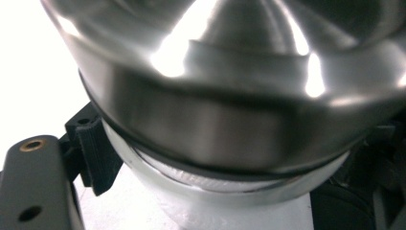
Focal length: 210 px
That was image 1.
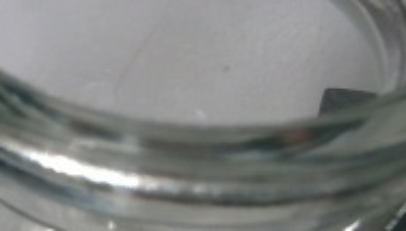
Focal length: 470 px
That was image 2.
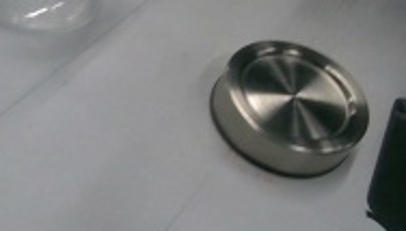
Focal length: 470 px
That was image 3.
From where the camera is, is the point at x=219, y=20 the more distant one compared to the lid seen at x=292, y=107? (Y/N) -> Y
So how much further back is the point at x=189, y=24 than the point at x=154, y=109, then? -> 4.9 centimeters
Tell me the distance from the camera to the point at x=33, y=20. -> 24.7 centimeters
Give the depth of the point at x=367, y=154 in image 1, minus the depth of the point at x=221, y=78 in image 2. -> -17.6 centimeters
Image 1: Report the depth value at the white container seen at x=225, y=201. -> 7.3 centimeters
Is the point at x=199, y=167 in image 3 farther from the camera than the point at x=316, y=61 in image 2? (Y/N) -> N
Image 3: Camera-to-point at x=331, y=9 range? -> 33.1 centimeters
